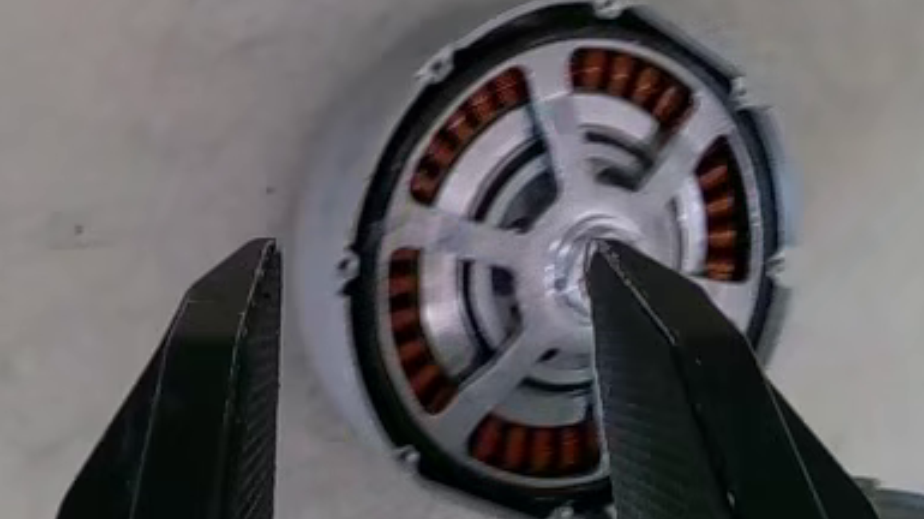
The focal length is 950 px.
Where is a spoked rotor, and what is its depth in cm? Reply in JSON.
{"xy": [510, 239], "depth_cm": 16.6}
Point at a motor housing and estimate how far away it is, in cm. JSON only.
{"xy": [332, 279], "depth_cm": 16.3}
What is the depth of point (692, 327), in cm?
8.1
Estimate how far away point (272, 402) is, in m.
0.090
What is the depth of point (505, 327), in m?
0.168
